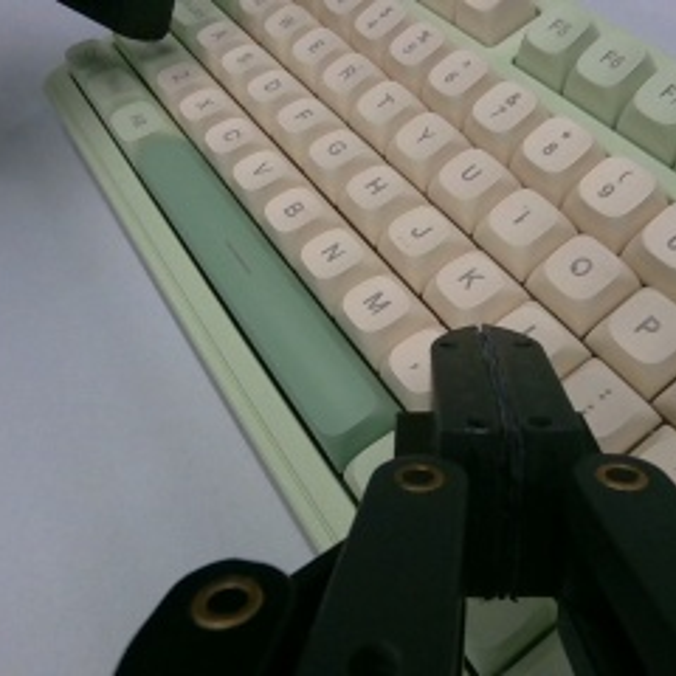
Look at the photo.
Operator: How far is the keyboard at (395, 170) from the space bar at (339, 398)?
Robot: about 7 cm
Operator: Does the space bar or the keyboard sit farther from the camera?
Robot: the keyboard
